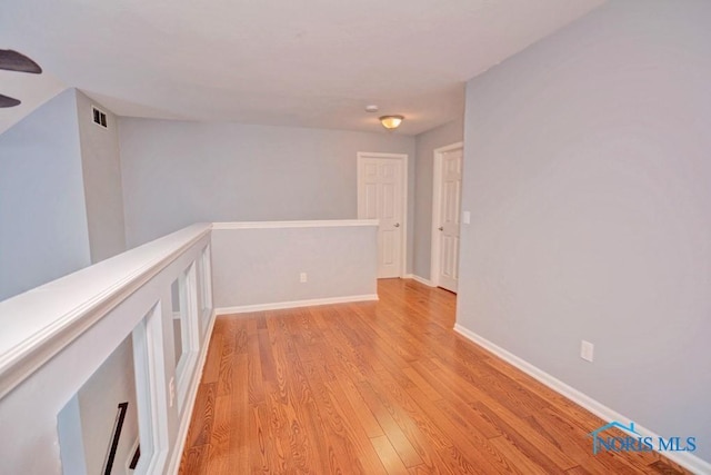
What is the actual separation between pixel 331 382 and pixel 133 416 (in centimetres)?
141

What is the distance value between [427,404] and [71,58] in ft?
11.4

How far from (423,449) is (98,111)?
433 centimetres

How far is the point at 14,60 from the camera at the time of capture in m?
1.90

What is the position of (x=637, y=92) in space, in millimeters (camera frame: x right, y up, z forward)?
(1437, 737, 1704)

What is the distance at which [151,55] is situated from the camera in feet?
7.92

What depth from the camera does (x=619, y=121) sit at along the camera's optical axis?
5.87 feet

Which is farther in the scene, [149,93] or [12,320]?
[149,93]

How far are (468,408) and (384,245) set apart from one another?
354 cm

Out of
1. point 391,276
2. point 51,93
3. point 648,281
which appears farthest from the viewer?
point 391,276

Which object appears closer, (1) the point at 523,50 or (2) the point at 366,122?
(1) the point at 523,50

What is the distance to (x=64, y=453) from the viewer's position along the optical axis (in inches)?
41.1

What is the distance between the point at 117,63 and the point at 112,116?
1.72 m

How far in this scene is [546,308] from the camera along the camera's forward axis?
7.45ft

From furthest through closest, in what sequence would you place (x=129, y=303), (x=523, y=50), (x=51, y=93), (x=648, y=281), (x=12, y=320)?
1. (x=51, y=93)
2. (x=523, y=50)
3. (x=648, y=281)
4. (x=129, y=303)
5. (x=12, y=320)

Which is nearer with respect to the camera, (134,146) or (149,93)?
(149,93)

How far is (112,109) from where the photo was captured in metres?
3.75

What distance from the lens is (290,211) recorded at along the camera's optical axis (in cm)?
485

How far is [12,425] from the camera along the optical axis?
0.56 m

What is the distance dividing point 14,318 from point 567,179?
98.6 inches

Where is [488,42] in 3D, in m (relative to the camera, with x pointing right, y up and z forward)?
(0.89, 1.30, 2.24)

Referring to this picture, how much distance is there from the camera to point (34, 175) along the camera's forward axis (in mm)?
3053

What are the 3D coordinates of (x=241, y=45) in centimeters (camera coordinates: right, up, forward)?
(-77, 130, 226)
